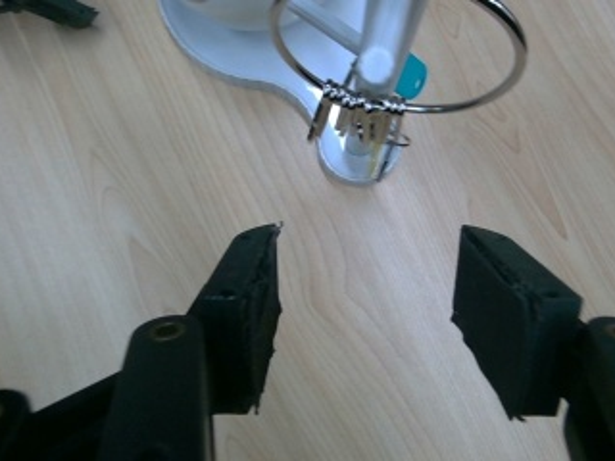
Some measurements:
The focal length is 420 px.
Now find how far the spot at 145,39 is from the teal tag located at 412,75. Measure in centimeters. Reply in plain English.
My estimate is 20.8 cm.
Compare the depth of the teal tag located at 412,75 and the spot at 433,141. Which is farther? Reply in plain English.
The farther one is the spot at 433,141.
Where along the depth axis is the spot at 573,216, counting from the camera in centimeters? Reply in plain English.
Its depth is about 28.9 cm.
